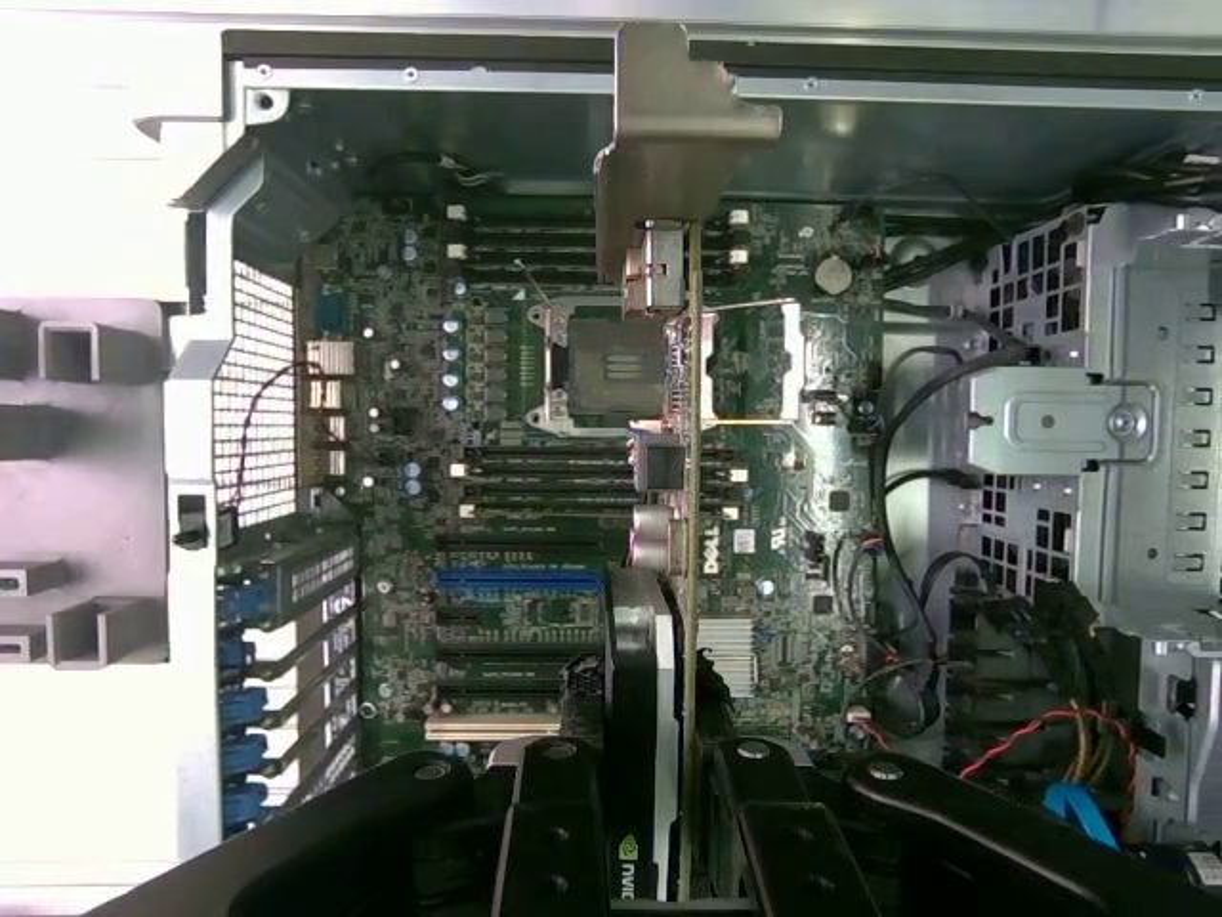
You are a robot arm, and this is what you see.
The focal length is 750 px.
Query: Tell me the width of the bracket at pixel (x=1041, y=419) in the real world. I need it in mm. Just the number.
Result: 48
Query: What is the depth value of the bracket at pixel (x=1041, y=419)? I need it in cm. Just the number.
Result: 33.3
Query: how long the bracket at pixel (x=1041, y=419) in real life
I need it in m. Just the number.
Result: 0.083
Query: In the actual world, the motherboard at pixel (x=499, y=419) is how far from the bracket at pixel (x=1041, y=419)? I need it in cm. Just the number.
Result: 26.3
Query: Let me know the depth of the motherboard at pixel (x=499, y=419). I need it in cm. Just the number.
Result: 40.6
